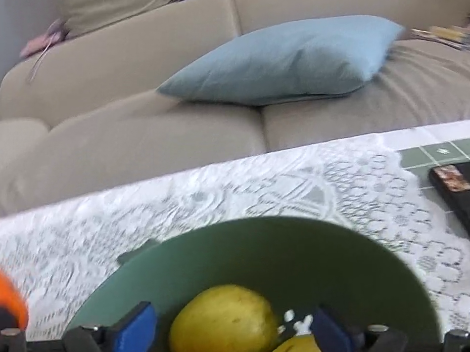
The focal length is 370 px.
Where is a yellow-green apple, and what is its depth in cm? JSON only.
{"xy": [223, 328], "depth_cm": 20.6}
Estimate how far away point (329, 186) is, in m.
0.40
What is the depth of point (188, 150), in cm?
61.5
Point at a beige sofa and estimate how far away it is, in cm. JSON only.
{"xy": [191, 125], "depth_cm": 68.3}
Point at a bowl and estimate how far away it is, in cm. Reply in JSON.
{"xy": [255, 248], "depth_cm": 24.0}
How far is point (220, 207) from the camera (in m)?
0.42
